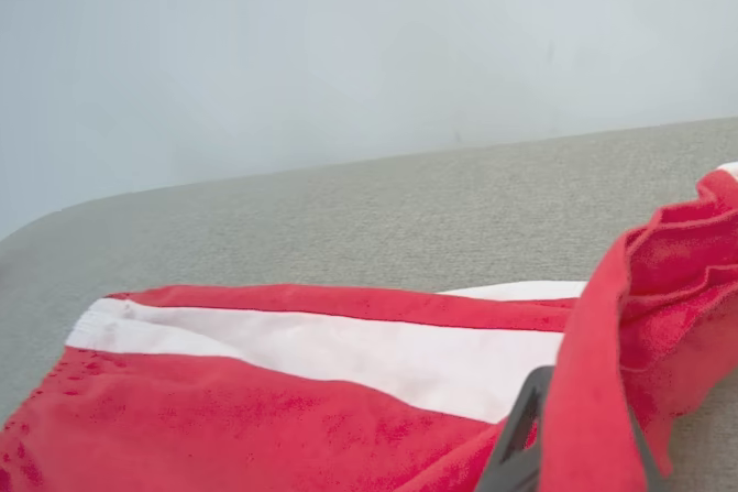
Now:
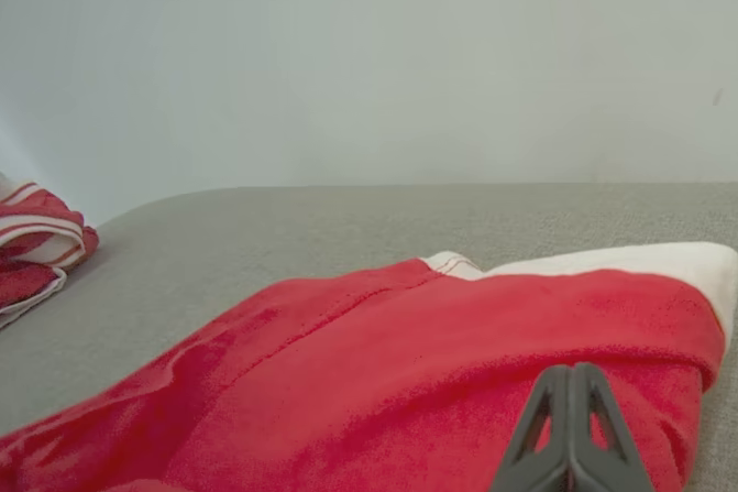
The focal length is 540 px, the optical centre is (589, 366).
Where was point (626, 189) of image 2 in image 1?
[447, 160]
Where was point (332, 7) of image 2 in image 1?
[166, 2]
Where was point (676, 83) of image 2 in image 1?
[506, 43]
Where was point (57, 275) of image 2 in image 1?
out of view
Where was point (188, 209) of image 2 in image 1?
[58, 227]
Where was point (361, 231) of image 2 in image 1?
[207, 232]
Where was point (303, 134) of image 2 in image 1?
[169, 132]
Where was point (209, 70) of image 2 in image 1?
[63, 80]
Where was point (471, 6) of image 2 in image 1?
out of view
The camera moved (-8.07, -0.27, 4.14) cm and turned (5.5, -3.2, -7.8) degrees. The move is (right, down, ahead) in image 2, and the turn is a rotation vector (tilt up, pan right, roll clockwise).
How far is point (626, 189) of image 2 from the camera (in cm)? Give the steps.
Same point in image 1: (447, 160)
Lens distortion: small
With the camera's turn undone = (447, 160) rotated by (-5.5, 3.2, 7.8) degrees = (507, 205)
Disparity in x = 507 − 626 = -119 px
Pixels from centre = 507 − 589 = -82 px
Depth = (focal length × move right − pixels from centre × move ahead) / disparity = (540 × (-8.07) − (-82) × 4.14) / (-119) = (-4357.8 − (-339.48)) / (-119) = -4018.32 / (-119) = 33.8 cm
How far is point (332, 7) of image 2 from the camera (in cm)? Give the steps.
Same point in image 1: (166, 2)
Lens distortion: too large to triangulate
Depth ≈ 50.4 cm
